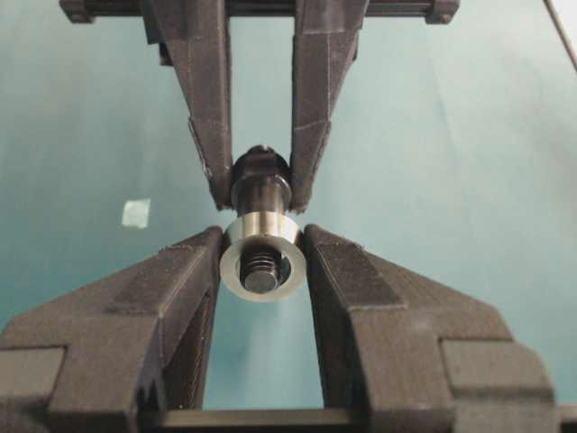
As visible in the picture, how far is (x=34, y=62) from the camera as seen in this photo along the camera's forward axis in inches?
11.90

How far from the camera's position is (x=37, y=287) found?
23.5cm

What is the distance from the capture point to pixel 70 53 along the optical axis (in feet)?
1.02

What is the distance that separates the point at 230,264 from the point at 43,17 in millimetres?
240

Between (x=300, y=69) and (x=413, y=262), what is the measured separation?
162mm

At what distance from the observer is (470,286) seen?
0.935ft

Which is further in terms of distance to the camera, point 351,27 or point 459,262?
point 459,262

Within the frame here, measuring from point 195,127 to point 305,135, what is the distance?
29 mm

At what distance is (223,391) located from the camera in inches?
9.27

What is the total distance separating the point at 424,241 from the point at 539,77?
18.7 cm

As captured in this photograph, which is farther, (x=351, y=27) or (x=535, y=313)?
(x=535, y=313)

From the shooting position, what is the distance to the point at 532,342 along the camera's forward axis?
27.4cm

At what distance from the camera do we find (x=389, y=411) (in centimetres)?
6.5

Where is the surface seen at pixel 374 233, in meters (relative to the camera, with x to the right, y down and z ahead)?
(0.049, 0.010, 0.289)

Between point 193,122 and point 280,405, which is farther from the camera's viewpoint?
point 280,405

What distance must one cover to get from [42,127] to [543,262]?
0.27 meters

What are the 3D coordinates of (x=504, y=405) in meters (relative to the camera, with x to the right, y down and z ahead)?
(0.026, 0.022, 0.067)

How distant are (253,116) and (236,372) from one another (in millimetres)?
139

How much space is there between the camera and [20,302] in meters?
0.23

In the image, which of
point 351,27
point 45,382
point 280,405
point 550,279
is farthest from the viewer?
point 550,279

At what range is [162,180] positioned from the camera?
0.909 feet

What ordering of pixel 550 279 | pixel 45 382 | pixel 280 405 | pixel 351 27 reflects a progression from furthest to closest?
pixel 550 279 → pixel 280 405 → pixel 351 27 → pixel 45 382

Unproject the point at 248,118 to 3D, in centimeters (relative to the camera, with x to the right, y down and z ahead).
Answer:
(-1.6, -5.1, 31.0)
